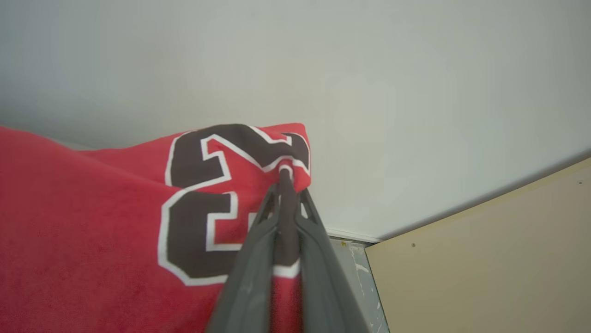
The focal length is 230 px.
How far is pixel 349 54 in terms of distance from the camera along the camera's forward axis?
0.282 meters

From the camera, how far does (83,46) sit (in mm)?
231

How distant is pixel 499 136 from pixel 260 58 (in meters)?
0.441

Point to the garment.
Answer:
[93, 208]

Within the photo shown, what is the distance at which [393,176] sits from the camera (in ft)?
1.615

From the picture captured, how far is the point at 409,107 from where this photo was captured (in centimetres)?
35.6

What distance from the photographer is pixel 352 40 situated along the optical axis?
26.9 centimetres

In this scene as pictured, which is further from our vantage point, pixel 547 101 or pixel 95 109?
pixel 547 101

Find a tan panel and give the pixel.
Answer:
[485, 255]

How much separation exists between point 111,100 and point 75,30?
81mm

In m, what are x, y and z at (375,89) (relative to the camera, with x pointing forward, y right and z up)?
(0.325, 0.115, 0.136)

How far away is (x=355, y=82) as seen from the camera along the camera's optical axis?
12.27 inches

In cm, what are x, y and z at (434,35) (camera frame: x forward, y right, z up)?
(27.6, 17.3, 18.6)

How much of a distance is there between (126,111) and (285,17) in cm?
23.7

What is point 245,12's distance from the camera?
0.764 ft

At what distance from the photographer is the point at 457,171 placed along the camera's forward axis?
48.0 centimetres

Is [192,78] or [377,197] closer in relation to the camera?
[192,78]

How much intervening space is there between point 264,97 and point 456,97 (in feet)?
0.979

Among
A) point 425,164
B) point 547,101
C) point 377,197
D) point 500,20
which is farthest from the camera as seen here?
point 377,197
